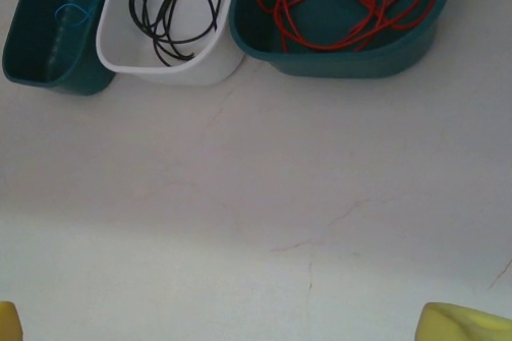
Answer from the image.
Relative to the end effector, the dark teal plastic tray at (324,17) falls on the right.
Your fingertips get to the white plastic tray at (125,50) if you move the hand 10.4 cm to the left, 0.1 cm up and 39.9 cm forward.
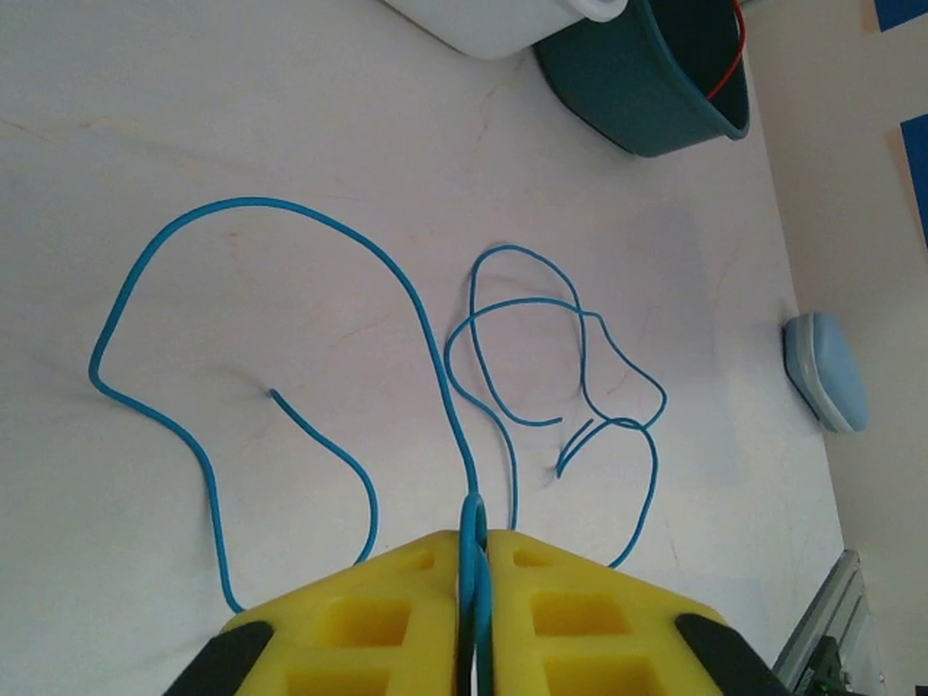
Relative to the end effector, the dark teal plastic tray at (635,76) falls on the right.
